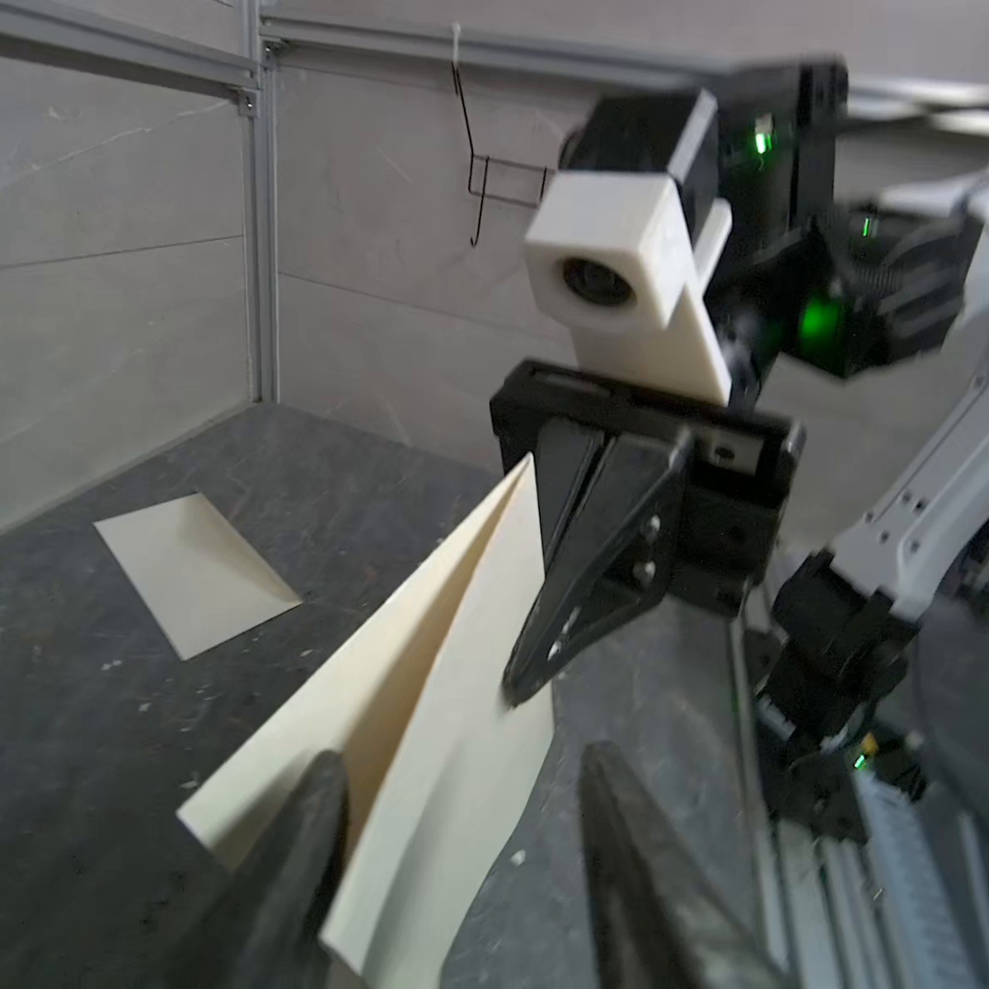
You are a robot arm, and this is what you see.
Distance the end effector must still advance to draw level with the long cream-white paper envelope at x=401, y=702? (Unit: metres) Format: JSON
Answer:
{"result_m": 0.017}
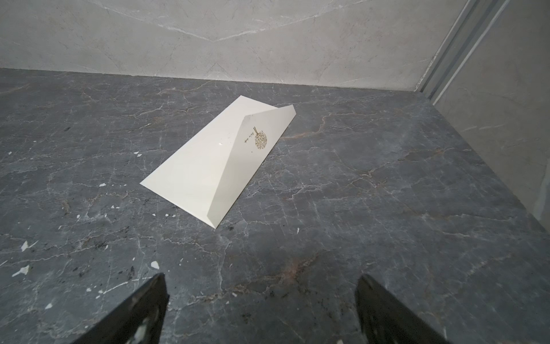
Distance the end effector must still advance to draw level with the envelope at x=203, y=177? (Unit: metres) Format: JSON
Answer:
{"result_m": 0.146}
